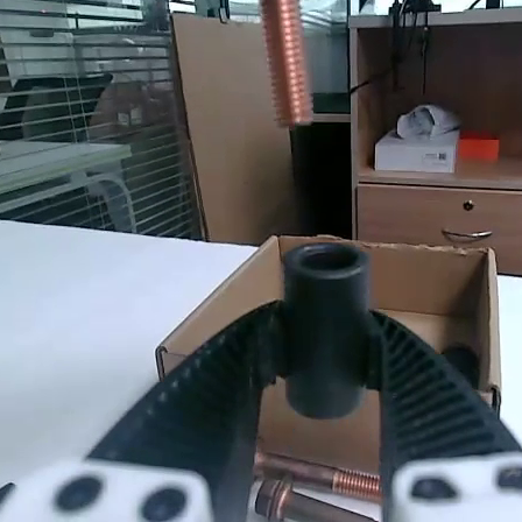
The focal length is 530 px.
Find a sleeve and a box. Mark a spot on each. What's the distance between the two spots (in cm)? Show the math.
Sleeve: at (325, 324), depth ≈ 11.3 cm
Box: at (437, 284), depth ≈ 33.1 cm
Offset in the image plane ≈ 7.0 cm
Depth offset = 33.1 − 11.3 = 21.8 cm
Distance = √(offset in the image plane² + depth offset²) = √(7.0² + 21.8²) = 22.9 cm
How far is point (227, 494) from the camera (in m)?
0.080
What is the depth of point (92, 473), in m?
0.074
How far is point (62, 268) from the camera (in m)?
0.440
